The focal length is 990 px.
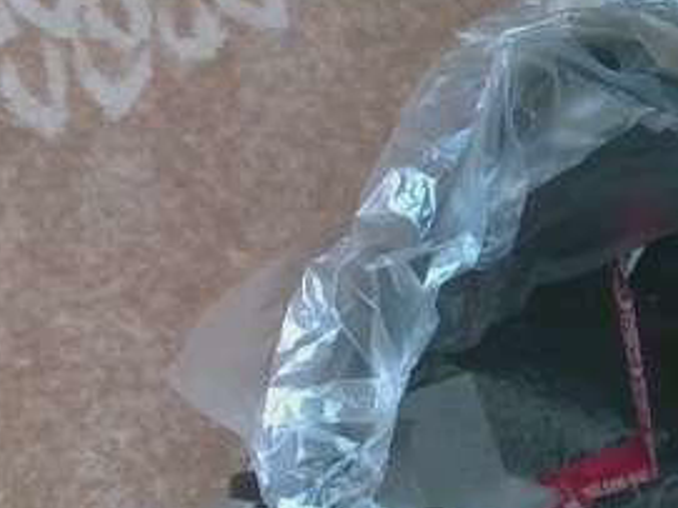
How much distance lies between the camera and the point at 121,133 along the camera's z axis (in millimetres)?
491

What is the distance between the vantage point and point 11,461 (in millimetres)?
426

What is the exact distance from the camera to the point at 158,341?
1.504ft

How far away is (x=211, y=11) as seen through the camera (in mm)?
527

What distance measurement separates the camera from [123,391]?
446 millimetres

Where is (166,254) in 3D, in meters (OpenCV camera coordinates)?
(-0.084, 0.000, 0.474)

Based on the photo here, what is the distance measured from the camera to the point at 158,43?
513 millimetres

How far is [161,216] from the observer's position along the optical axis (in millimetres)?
480

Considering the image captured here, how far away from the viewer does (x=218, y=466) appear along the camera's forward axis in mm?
444

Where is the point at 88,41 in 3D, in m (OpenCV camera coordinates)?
(-0.131, -0.111, 0.507)

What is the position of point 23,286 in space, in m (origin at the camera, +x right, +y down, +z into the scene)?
(-0.149, 0.016, 0.455)

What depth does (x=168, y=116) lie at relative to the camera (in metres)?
0.500
